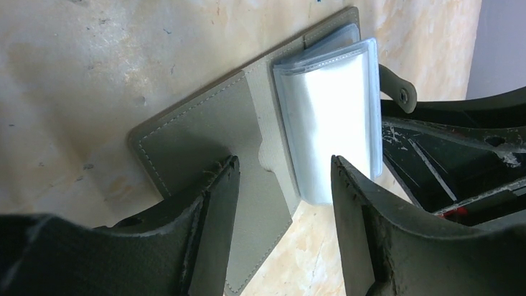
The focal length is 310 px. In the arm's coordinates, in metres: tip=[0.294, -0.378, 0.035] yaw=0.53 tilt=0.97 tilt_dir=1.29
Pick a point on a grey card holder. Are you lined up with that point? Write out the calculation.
Grey card holder: at (224, 123)
Spot straight below the gripper: (251, 151)
Offset right in the image ≈ -0.018 m
Offset up in the image ≈ 0.019 m
Image right, in the arm's axes = (cos(yaw), sin(yaw)) = (cos(0.53), sin(0.53)) = (0.863, 0.506)
Image up, in the arm's axes = (-sin(yaw), cos(yaw)) = (-0.506, 0.863)
Move = offset right × image right + offset up × image up = -0.018 × (0.863, 0.506) + 0.019 × (-0.506, 0.863) = (-0.025, 0.007) m
Goal = tip + move = (0.294, -0.378) + (-0.025, 0.007) = (0.269, -0.371) m
Length of the move = √((-0.025)² + 0.007²) = 0.026 m
Lined up (within 0.02 m)? 0.026 ≥ 0.02, so no
